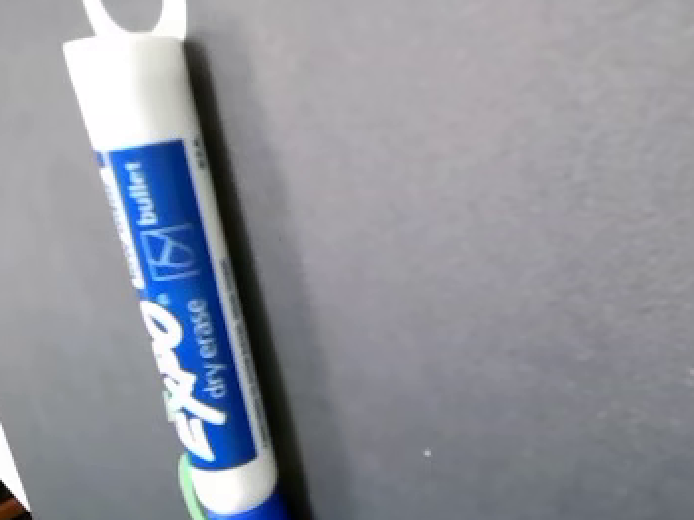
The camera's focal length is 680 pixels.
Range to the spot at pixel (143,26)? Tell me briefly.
14.0 cm.
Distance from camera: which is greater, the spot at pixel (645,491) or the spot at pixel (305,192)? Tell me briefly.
Farther: the spot at pixel (305,192)
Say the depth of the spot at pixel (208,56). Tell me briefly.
It's roughly 12.7 cm from the lens.
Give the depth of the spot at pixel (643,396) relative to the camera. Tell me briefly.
Its depth is about 8.0 cm.
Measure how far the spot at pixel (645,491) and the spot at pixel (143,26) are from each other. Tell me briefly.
Somewhere around 12.0 cm.
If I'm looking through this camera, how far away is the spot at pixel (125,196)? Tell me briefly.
It's roughly 12.6 cm from the lens.
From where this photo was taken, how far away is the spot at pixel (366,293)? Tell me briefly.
Somewhere near 11.4 cm.
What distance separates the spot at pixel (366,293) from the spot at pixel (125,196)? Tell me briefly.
That's roughly 4.6 cm.
